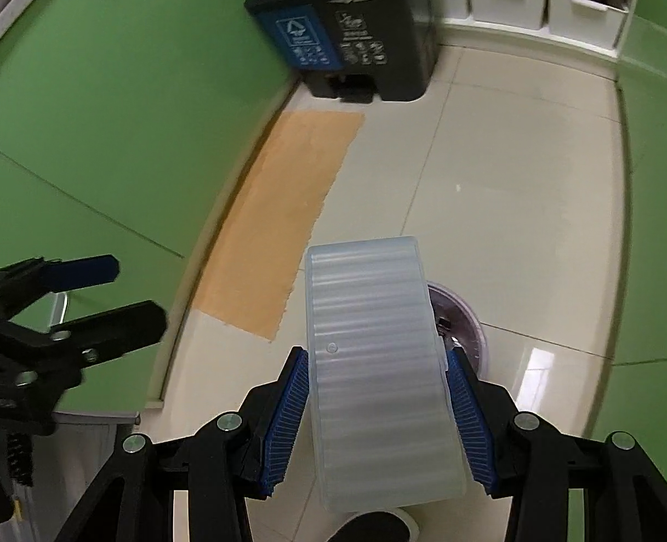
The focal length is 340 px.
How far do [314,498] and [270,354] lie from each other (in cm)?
32.4

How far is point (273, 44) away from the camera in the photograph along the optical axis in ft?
2.55

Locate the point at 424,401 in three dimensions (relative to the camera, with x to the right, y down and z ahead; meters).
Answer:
(0.030, 0.045, 0.107)

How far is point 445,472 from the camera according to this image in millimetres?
94

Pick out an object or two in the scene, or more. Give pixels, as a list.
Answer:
- clear box (375, 369)

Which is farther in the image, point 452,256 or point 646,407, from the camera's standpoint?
point 452,256

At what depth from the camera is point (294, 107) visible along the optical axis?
36.04 inches

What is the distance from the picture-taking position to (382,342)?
0.398ft

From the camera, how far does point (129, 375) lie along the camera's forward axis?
0.68 m

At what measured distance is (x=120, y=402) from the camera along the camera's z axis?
0.66m

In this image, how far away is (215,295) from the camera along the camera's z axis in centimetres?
80.8

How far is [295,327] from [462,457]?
622 mm

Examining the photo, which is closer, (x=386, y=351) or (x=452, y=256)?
(x=386, y=351)

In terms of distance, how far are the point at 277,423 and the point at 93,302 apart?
2.229 ft

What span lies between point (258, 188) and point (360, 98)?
0.36 m

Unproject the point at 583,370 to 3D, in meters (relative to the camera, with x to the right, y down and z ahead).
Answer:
(0.447, 0.184, 0.468)

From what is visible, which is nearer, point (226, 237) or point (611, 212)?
point (611, 212)

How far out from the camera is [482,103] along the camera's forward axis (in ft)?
2.30
